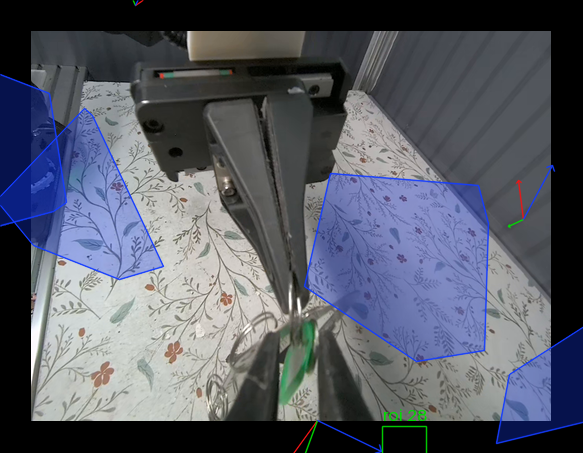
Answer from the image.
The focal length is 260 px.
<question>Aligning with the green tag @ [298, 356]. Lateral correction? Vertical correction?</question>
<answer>right by 0.0 centimeters and down by 0.3 centimeters</answer>
